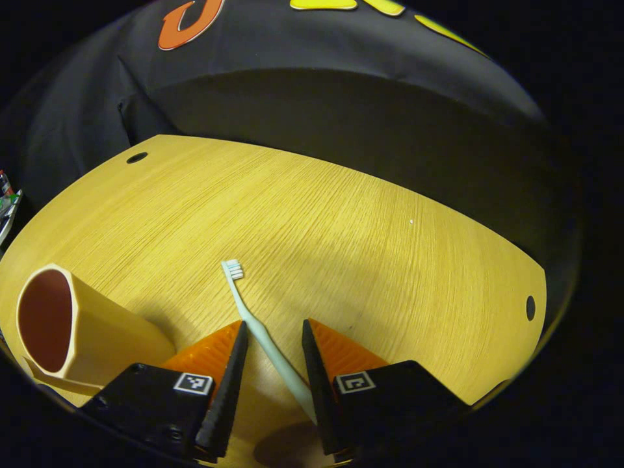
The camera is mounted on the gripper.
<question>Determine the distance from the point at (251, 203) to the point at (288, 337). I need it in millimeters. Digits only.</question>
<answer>161</answer>
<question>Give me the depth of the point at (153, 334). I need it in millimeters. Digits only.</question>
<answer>95</answer>
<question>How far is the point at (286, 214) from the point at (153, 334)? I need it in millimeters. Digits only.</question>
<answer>179</answer>
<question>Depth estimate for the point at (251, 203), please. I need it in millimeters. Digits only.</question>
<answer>222</answer>
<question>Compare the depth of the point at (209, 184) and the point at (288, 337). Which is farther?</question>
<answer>point at (209, 184)</answer>
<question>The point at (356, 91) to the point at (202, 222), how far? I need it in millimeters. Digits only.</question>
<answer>260</answer>
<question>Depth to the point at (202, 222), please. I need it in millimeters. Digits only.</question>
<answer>193</answer>
